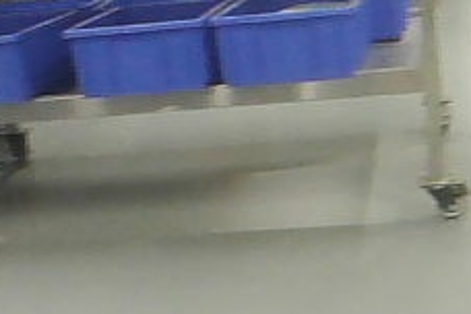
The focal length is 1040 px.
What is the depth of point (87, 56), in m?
2.449
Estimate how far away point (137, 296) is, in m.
2.401
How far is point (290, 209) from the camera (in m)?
2.798
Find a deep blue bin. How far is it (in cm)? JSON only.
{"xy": [145, 48], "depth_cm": 242.3}
